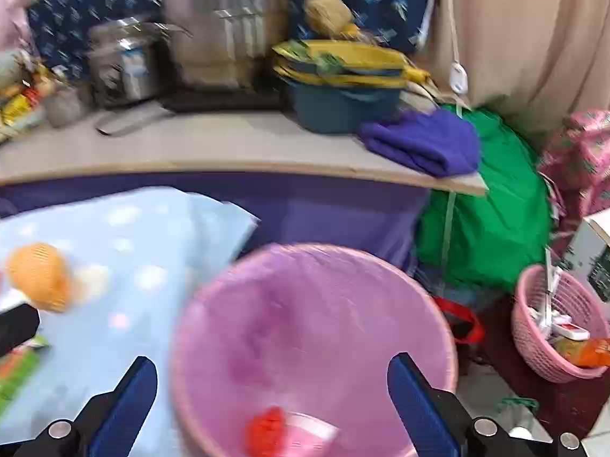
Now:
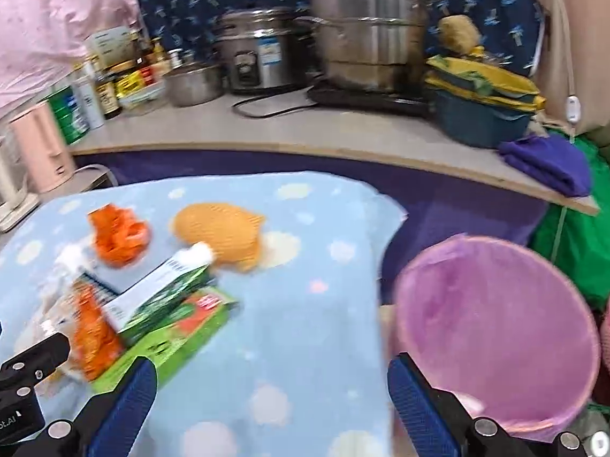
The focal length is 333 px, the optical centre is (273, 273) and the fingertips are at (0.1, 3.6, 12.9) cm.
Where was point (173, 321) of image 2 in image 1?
out of view
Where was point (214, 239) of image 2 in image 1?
[24, 285]
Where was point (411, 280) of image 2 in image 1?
[199, 305]
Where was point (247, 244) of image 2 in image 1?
[48, 287]
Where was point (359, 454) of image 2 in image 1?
out of view
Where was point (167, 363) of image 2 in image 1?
out of view
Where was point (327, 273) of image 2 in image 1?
[131, 305]
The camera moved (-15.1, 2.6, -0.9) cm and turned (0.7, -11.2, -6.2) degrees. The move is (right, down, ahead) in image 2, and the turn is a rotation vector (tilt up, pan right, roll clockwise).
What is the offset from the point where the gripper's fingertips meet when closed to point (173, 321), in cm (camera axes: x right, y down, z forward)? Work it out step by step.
Match in image 1: out of view, so can't triangulate
Estimated depth ≈ 30.5 cm
Right of the camera ≈ -9.5 cm
Down from the camera ≈ 4.6 cm
From the fingertips = (right, down, depth) − fingertips = (-9.5, 4.6, 30.5) − (0.1, 3.6, 12.9) = (-9.6, 1.0, 17.6) cm
Would the fingertips close on that exact spot? no
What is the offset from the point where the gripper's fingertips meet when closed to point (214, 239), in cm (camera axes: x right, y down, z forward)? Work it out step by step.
Match in image 1: (24, 285)
Lens distortion: too large to triangulate
Estimated depth ≈ 35.6 cm
Right of the camera = (x − centre x) × depth ÷ focal length = (214 − 273) × 35.6 ÷ 333 = -6.3 cm
Down from the camera = (y − centre y) × depth ÷ focal length = (239 − 273) × 35.6 ÷ 333 = -3.6 cm
From the fingertips = (right, down, depth) − fingertips = (-6.3, -3.6, 35.6) − (0.1, 3.6, 12.9) = (-6.4, -7.2, 22.7) cm
Would the fingertips close on that exact spot? no
